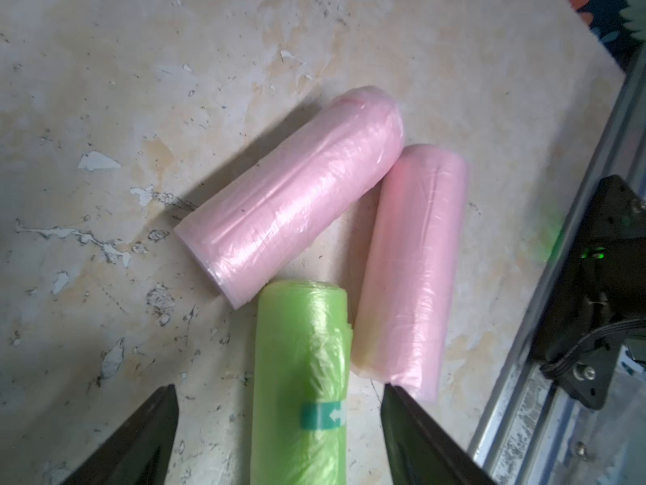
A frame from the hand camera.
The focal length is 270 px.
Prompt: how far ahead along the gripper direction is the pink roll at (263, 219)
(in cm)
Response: 5.7

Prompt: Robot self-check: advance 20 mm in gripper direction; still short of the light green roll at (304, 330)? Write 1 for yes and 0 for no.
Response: 1

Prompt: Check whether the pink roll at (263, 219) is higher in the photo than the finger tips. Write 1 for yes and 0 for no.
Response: 1

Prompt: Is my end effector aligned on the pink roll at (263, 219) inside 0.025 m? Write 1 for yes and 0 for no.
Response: 0

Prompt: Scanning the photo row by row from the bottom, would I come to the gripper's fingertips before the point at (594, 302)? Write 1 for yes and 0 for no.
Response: 1

